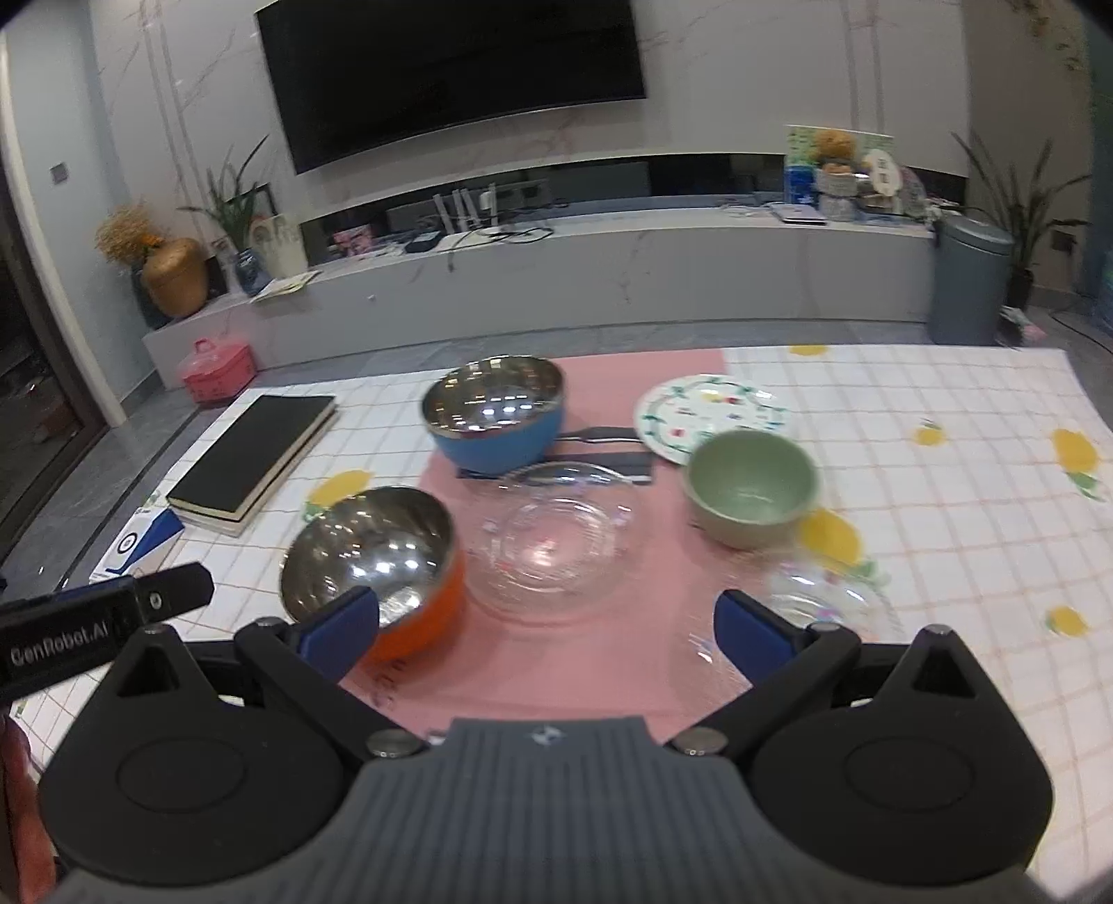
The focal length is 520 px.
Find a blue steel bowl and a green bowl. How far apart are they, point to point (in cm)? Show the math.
Blue steel bowl: pixel (512, 390), depth ≈ 47.3 cm
Green bowl: pixel (751, 485), depth ≈ 37.7 cm
Difference in the image plane ≈ 20.5 cm
Depth difference = 47.3 - 37.7 = 9.6 cm
Total distance = √(difference in the image plane² + depth difference²) = √(20.5² + 9.6²) = 22.6 cm
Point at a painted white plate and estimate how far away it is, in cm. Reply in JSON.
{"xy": [682, 412], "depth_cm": 48.2}
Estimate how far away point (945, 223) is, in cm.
103.9
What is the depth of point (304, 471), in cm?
52.5
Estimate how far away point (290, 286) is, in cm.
160.5
